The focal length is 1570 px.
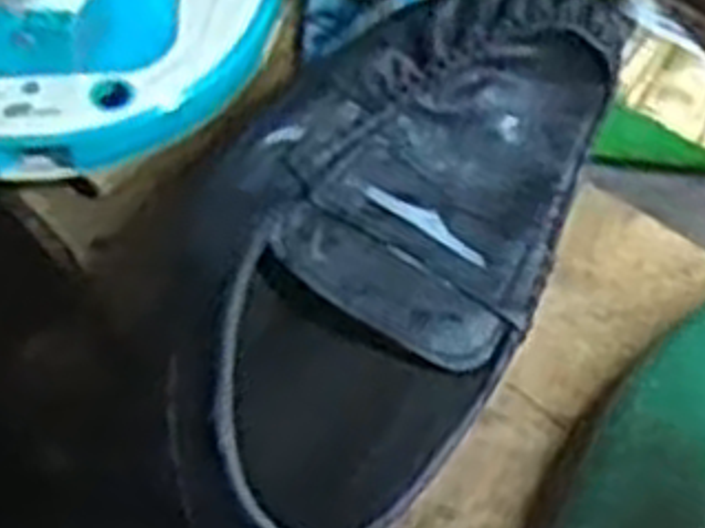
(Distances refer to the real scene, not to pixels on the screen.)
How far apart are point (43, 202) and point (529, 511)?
205 millimetres

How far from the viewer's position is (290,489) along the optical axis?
48.9cm

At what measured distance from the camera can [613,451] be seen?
1.571 feet

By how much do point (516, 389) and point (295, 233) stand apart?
9.2cm

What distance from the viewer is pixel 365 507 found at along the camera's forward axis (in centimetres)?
48.8

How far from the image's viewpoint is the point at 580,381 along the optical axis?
542mm

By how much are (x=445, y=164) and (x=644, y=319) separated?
0.090m

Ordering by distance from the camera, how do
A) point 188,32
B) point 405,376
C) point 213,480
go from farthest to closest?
point 188,32
point 405,376
point 213,480

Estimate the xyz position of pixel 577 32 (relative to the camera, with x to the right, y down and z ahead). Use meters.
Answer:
(0.079, -0.082, 0.551)

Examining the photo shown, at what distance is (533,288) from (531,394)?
1.44 inches

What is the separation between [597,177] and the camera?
23.23 inches

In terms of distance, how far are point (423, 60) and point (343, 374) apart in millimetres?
114

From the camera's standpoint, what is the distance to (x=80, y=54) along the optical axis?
0.565 metres

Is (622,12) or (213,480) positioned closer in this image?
(213,480)

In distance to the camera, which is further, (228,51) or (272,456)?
(228,51)

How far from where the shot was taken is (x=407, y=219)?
545 millimetres

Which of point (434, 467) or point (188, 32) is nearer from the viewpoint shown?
point (434, 467)

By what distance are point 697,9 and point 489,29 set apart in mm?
91

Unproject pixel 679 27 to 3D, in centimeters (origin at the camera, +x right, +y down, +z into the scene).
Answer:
(12.4, -9.0, 58.9)

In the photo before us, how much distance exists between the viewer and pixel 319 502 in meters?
0.486

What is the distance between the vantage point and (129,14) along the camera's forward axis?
0.583 metres

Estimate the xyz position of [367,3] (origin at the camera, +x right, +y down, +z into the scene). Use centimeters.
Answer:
(0.6, -9.7, 58.6)

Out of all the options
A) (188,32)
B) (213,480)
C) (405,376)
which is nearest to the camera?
(213,480)
